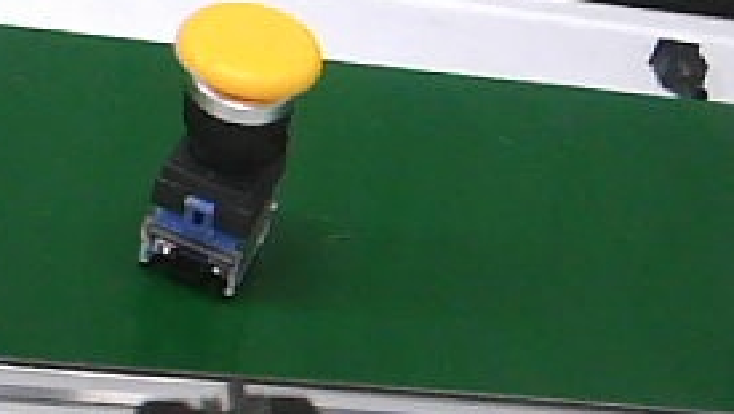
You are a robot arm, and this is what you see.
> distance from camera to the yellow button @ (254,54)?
~32.8 centimeters.
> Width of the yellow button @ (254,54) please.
~3.6 centimeters.
